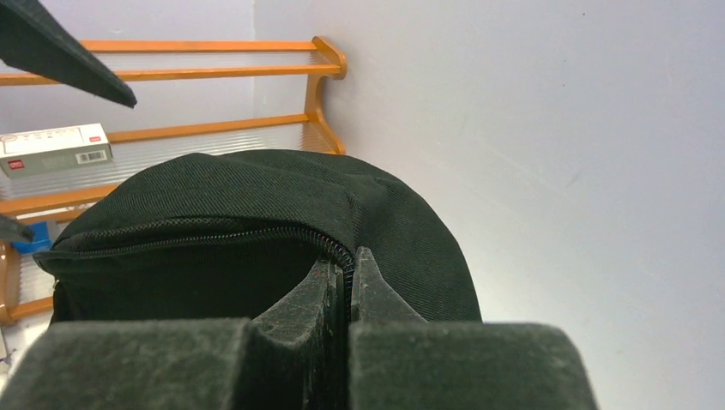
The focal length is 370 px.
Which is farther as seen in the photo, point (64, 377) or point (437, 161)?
point (437, 161)

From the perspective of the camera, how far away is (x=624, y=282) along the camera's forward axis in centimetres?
40.4

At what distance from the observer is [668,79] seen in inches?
12.34

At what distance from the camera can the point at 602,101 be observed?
0.355 metres

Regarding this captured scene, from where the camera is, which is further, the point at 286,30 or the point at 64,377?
the point at 286,30

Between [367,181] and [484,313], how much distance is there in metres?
0.476

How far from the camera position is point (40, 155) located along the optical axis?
0.460 meters

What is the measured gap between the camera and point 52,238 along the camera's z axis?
54.6cm

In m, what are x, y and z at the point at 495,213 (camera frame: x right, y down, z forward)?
(0.176, 0.011, 0.492)

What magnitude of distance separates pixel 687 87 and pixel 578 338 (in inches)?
12.40

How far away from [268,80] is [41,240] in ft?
1.569

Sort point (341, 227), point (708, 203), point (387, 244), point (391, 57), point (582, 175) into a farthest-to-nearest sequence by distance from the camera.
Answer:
point (391, 57) > point (582, 175) > point (708, 203) > point (387, 244) > point (341, 227)

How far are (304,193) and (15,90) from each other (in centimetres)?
65.8

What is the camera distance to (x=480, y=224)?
516mm

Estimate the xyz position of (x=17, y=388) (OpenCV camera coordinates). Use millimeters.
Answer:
(-28, 15, 30)

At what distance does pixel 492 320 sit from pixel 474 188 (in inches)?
8.49

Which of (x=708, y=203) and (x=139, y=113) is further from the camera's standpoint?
(x=139, y=113)

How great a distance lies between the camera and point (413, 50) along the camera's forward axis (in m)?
0.494

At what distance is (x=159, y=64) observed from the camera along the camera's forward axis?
1.702 feet

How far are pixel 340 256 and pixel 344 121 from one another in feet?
1.794

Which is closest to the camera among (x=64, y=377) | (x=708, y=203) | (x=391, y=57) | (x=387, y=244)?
(x=64, y=377)

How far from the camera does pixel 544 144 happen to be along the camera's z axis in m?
0.412

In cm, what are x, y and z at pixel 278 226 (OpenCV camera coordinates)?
(-3.2, 0.8, 14.0)
